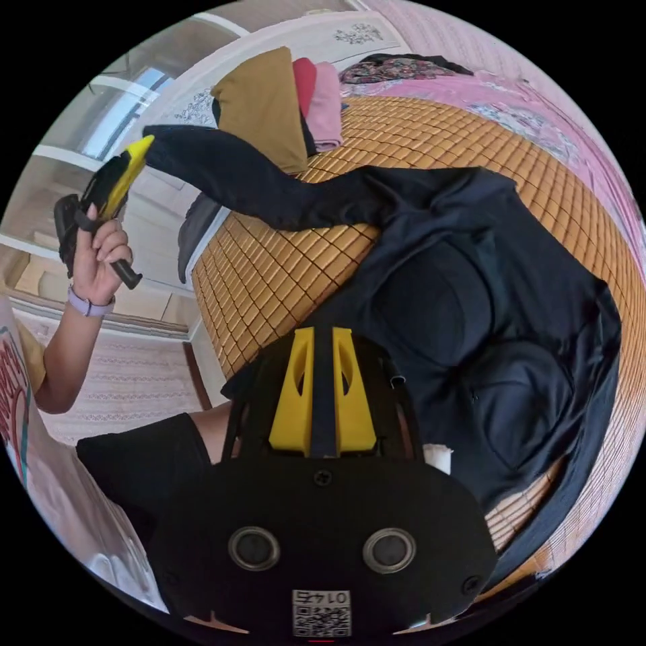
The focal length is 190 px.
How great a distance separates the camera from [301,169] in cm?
31.4

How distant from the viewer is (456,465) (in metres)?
0.149

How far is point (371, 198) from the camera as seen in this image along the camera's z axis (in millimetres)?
243

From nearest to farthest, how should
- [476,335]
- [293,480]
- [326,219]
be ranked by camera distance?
[293,480] → [476,335] → [326,219]

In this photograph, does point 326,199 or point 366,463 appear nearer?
point 366,463

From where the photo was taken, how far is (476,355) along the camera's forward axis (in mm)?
165

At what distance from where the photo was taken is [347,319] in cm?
21.9

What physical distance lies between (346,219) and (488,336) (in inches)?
9.79

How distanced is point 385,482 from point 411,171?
35.3 centimetres

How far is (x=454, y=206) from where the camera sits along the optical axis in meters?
0.182

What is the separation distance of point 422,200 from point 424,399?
0.256 m

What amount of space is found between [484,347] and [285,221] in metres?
0.350

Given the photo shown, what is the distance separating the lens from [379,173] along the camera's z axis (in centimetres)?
23.1

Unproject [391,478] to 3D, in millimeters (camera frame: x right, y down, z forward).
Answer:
(20, 43, 42)

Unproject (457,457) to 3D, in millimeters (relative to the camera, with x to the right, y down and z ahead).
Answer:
(153, 147, 152)

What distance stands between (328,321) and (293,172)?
13.50 inches

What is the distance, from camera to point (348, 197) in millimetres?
258

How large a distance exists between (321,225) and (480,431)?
358 mm

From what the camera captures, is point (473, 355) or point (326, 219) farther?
point (326, 219)

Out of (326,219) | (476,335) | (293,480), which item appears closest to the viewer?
(293,480)

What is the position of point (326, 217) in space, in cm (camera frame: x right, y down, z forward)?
(0.4, -17.8, 27.0)

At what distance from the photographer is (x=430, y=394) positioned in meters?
0.179

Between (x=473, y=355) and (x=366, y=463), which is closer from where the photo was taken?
(x=366, y=463)
